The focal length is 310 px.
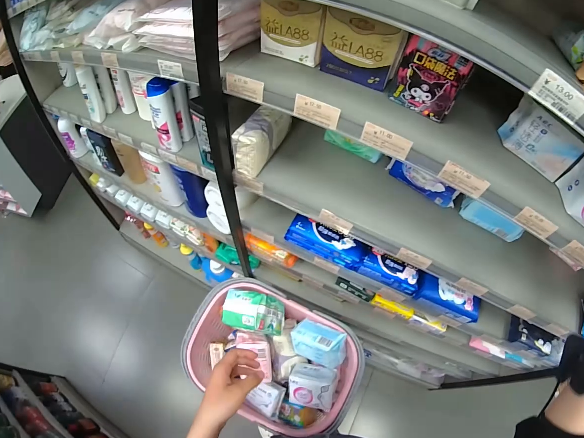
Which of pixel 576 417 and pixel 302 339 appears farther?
pixel 302 339

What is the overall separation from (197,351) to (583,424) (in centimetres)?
77.4

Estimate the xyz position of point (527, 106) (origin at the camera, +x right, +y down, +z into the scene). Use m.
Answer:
(0.286, -0.160, 0.288)

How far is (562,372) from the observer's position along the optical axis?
24.9cm

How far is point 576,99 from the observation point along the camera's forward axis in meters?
0.16

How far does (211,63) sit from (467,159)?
32.4 centimetres

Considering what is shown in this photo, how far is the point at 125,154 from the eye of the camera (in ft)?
2.49

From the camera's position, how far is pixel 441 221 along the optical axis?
0.50m

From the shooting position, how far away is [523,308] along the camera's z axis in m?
0.41

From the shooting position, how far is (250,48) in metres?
0.40

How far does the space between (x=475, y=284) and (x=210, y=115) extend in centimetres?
49.0

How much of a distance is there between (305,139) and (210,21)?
334 mm

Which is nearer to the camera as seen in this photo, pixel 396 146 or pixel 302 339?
pixel 396 146

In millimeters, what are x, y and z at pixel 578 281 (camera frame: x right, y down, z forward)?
(605, 115, 433)

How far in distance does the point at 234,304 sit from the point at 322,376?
25.7cm

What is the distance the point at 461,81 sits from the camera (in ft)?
0.94

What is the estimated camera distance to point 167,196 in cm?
78.5

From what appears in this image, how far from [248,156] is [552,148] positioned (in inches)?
17.42

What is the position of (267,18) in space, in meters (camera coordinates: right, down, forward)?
(-0.049, -0.266, 0.344)

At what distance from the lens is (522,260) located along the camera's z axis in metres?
0.46
